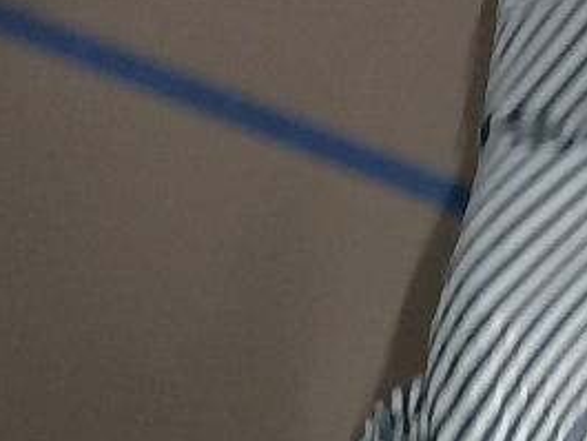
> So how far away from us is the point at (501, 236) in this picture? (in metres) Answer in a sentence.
The distance between the lens and the point at (501, 236) is 0.304 metres.
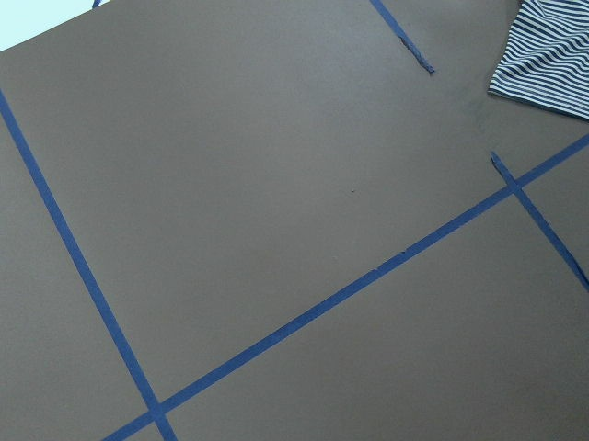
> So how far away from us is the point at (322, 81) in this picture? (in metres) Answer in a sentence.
The distance between the lens and the point at (322, 81) is 0.455 metres.
